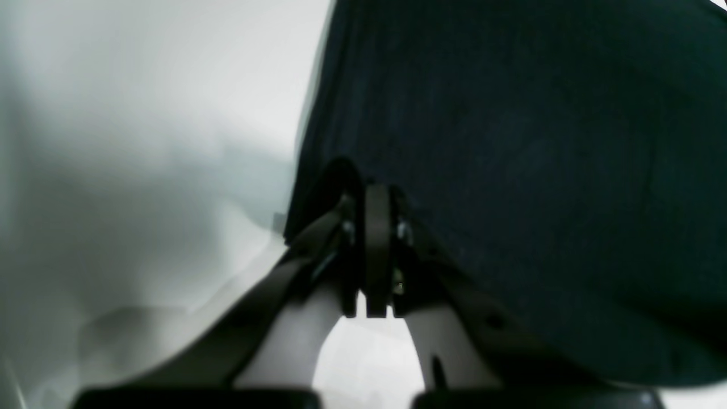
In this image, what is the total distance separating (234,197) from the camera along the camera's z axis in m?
0.180

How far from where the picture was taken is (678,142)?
23.8cm

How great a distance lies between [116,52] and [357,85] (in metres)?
0.149

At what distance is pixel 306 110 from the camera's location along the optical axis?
0.636 ft

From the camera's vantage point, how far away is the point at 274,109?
7.55 inches

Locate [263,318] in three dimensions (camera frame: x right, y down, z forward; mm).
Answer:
(-21, 22, 61)

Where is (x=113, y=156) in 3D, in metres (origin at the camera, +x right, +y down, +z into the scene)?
(-0.148, -0.030, 0.177)

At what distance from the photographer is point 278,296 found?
0.066 m

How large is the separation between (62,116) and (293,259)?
0.200 metres

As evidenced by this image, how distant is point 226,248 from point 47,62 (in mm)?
158

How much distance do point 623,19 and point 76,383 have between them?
446 millimetres

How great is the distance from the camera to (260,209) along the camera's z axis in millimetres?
181

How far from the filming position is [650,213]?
0.749ft

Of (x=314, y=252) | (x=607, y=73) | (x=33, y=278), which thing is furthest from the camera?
(x=607, y=73)

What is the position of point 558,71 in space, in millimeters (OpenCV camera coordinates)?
(144, -104, 234)

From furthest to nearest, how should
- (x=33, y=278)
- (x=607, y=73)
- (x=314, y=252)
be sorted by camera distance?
(x=607, y=73) → (x=33, y=278) → (x=314, y=252)

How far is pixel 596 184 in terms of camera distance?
0.226 metres

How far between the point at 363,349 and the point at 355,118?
0.141 meters

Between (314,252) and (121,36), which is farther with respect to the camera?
(121,36)

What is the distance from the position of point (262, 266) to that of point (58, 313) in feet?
0.354

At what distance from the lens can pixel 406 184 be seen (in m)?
0.195

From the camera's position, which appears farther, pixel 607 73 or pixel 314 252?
pixel 607 73
